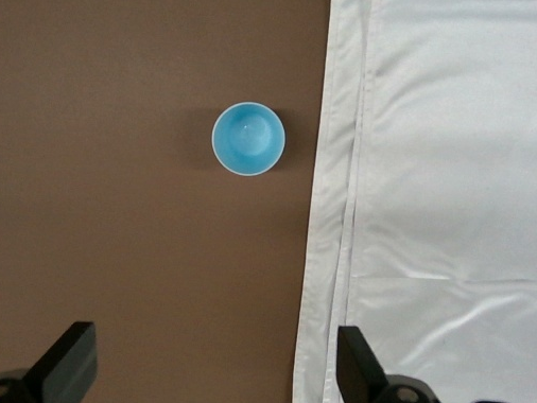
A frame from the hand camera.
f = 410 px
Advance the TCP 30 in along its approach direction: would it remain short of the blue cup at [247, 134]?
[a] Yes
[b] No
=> b
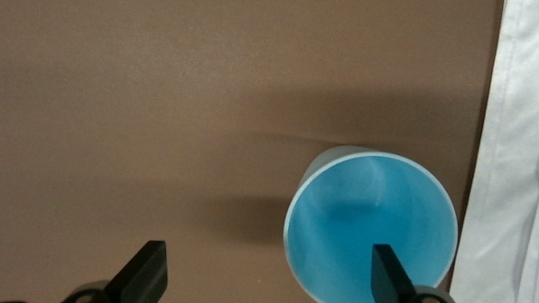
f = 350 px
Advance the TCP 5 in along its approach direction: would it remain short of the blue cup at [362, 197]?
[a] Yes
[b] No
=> b
